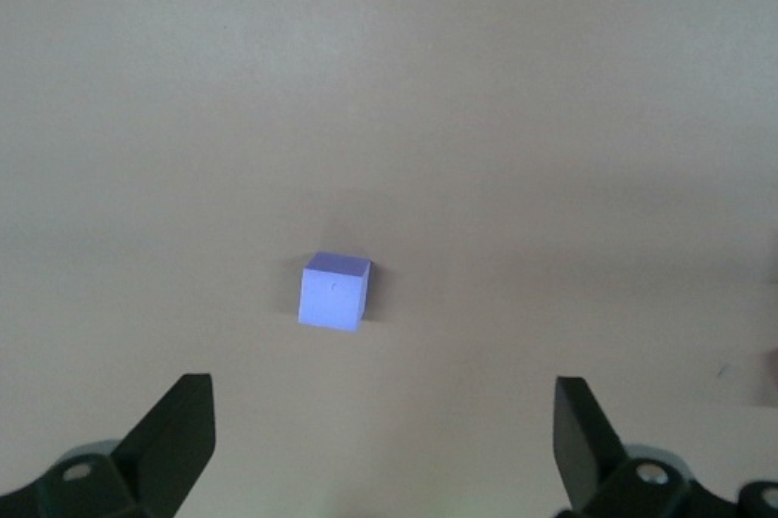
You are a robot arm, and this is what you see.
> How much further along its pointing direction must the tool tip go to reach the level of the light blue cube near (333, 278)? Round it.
41 cm
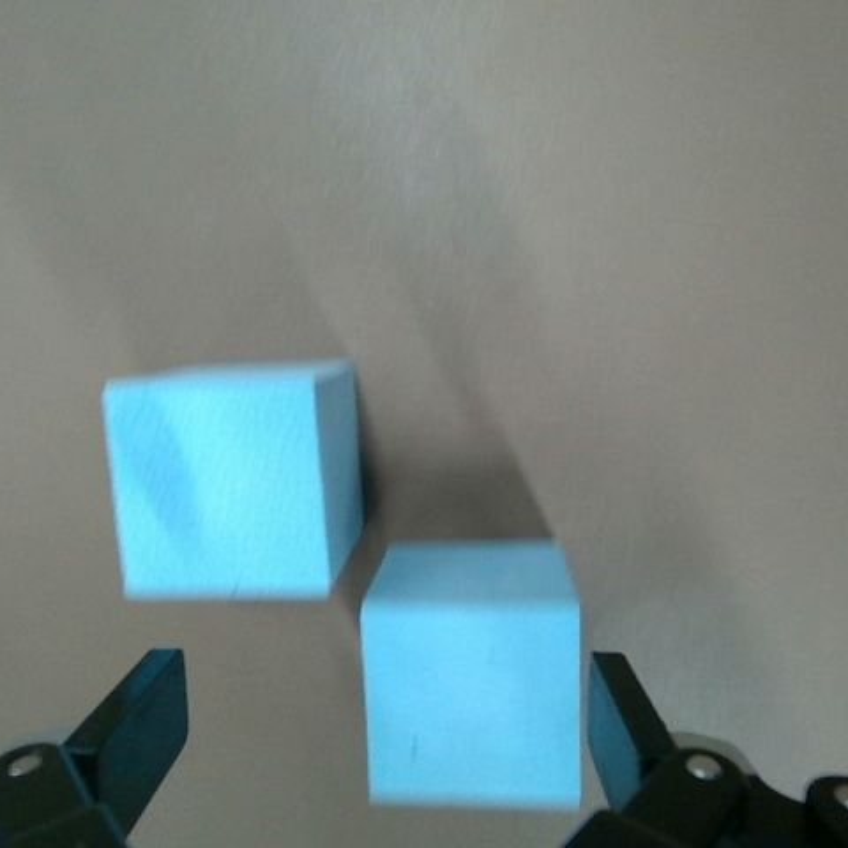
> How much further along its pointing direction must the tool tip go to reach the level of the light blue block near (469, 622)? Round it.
3 cm
